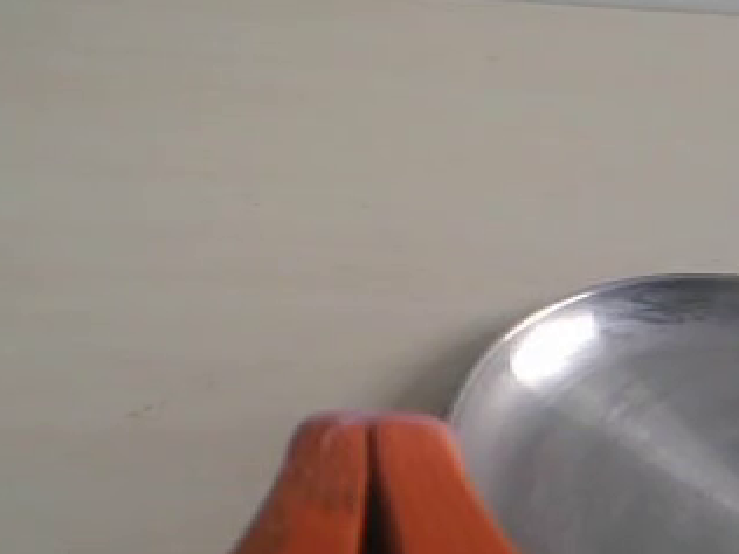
the depth at pixel (387, 288)?
Answer: About 0.449 m.
the depth at pixel (174, 164)?
Answer: About 0.503 m.
the depth at pixel (698, 150)?
Answer: About 0.563 m.
the depth at pixel (691, 426)?
Answer: About 0.404 m.
the depth at pixel (204, 122)?
Answer: About 0.535 m.
